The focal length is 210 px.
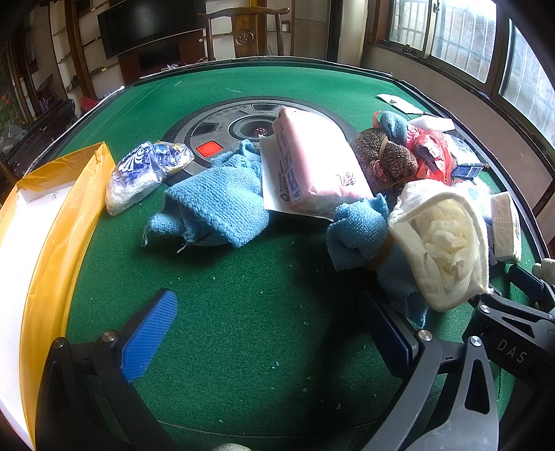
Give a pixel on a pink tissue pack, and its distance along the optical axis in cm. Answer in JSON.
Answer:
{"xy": [312, 162], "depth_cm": 11.1}

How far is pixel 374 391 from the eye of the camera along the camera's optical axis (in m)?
0.079

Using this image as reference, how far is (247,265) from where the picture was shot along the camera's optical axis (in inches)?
4.94

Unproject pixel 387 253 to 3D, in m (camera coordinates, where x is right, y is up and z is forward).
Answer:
(0.062, -0.013, 0.098)

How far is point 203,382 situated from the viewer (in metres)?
0.085

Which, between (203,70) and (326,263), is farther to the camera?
(203,70)

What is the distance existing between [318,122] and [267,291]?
0.374 feet

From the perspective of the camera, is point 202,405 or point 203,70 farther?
point 203,70

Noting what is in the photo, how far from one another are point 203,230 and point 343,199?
3.12 inches

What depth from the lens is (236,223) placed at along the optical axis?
0.341 ft

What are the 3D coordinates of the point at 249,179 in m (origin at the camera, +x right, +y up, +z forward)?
(-0.010, 0.027, 0.114)

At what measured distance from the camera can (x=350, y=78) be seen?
1.298 feet

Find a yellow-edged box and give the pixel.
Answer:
(45, 222)

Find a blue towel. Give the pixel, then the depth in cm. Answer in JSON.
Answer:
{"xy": [360, 228], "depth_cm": 10.0}

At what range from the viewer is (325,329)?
10.3 centimetres

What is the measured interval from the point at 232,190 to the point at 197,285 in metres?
0.059

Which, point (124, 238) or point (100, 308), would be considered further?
point (124, 238)

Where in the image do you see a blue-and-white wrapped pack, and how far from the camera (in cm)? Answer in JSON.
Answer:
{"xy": [145, 173], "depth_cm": 14.7}

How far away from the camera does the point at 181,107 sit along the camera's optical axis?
0.275m

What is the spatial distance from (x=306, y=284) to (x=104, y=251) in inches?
5.79

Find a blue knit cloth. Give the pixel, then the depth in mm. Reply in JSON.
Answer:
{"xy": [215, 201], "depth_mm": 103}

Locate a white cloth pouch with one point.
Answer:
[443, 243]

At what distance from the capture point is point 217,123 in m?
0.228
